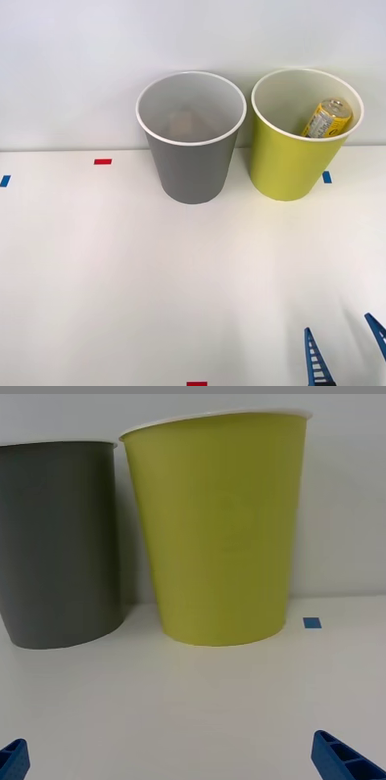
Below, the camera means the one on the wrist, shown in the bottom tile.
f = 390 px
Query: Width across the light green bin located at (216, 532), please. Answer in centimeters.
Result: 16.5
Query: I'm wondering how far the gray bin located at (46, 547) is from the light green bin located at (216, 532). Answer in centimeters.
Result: 18.9
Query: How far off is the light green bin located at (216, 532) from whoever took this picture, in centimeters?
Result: 38.1
